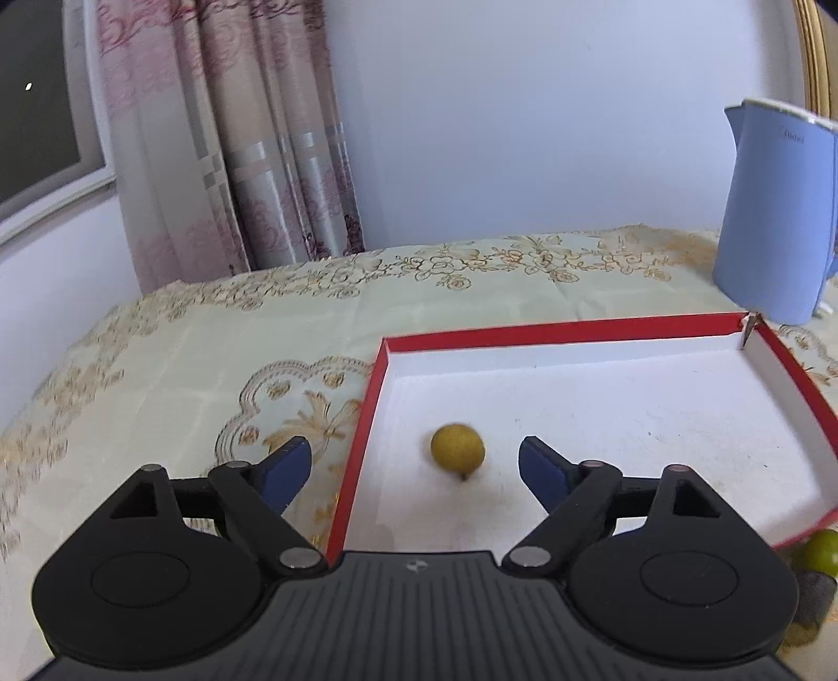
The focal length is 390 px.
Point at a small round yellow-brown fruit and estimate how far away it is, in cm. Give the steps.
Pixel: (458, 450)
Edges: (438, 429), (477, 468)
Span in the image = √((477 - 438)² + (468 - 429)²) = 55 px
True span ≈ 3.2 cm
Depth = focal length × true span / span in the image = 390 × 3.2 / 55 = 22.7 cm
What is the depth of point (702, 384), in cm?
23.9
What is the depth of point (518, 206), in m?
1.02
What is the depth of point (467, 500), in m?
0.20
